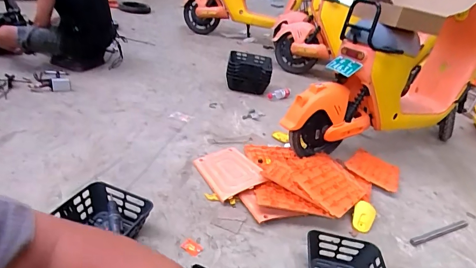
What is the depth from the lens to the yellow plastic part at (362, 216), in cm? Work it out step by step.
Opposite edges: (364, 200), (364, 233)
Real span across the line of sight ≈ 13.7 cm
Apparent span = 233 - 200 = 33 px
Focal length ≈ 340 px
Distance = focal length · real span / apparent span = 340 · 13.7 / 33 = 141.2 cm
